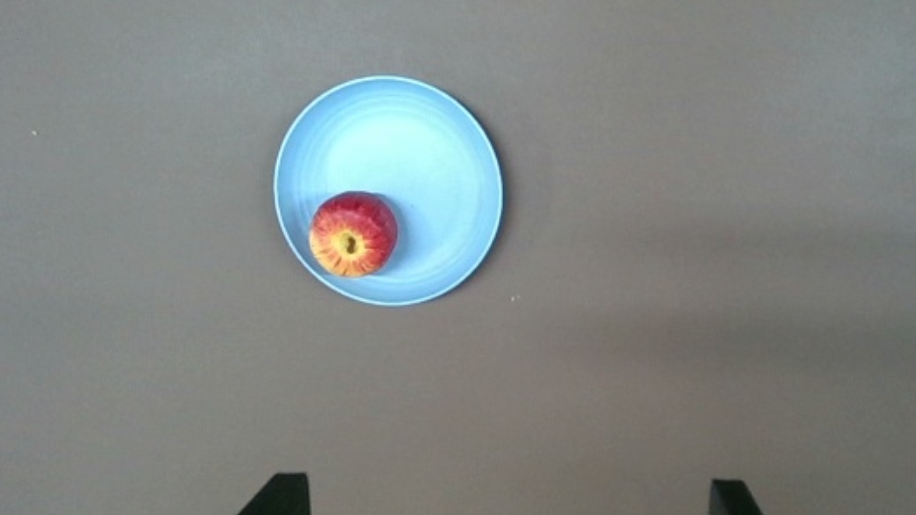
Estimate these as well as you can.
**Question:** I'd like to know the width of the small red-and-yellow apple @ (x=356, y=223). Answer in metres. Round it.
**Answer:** 0.07m

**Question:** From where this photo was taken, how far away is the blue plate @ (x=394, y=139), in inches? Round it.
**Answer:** 24in

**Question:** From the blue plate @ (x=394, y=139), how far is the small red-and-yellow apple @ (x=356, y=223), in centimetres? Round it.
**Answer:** 9cm

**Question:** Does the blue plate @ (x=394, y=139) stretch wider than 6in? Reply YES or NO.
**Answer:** YES

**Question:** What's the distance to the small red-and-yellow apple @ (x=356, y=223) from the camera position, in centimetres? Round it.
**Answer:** 56cm

